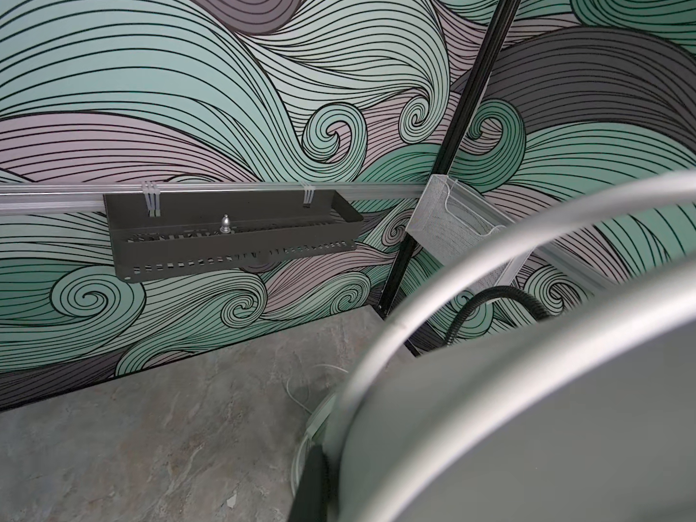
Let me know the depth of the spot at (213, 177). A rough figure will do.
57 centimeters
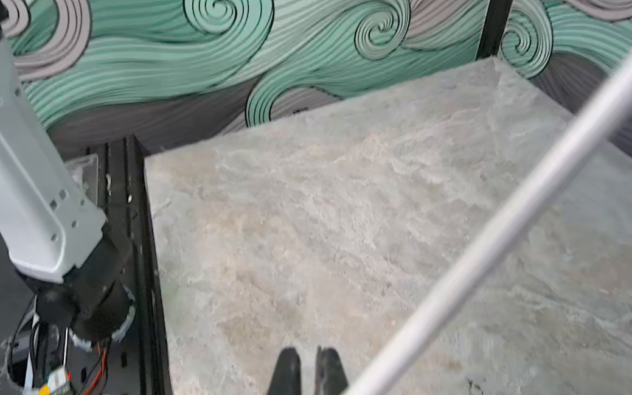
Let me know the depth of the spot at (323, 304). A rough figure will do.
51 centimeters
